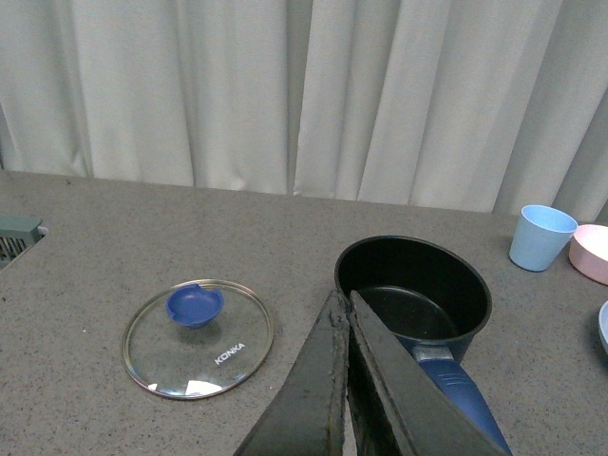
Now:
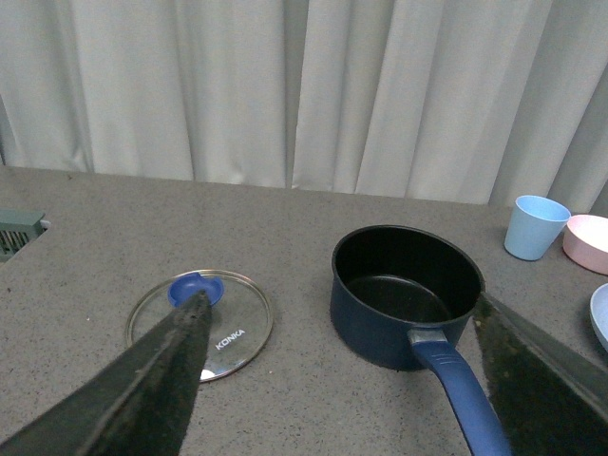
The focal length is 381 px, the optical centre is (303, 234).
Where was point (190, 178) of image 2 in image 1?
[190, 183]
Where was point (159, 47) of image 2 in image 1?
[159, 52]
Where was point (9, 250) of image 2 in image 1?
[6, 256]
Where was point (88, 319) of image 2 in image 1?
[85, 331]
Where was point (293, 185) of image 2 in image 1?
[294, 192]
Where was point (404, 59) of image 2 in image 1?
[408, 65]
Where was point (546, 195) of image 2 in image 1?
[551, 203]
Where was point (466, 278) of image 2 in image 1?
[472, 292]
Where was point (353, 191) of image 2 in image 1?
[356, 198]
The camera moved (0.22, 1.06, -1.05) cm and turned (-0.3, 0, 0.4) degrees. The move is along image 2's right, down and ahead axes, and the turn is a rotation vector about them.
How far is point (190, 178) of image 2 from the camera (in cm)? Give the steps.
Same point in image 1: (190, 183)
Lens distortion: small
Corrected for the turn = (190, 183) rotated by (0.3, 0, -0.4) degrees = (190, 182)
Parallax in y = 182 - 178 = 4 px, too small to triangulate
Estimated depth ~ 75.0 cm
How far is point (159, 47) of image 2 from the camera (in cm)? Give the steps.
Same point in image 1: (159, 52)
Lens distortion: small
Corrected for the turn = (159, 52) rotated by (0.3, 0, -0.4) degrees = (157, 51)
Parallax in y = 51 - 47 = 4 px, too small to triangulate
Estimated depth ~ 61.6 cm
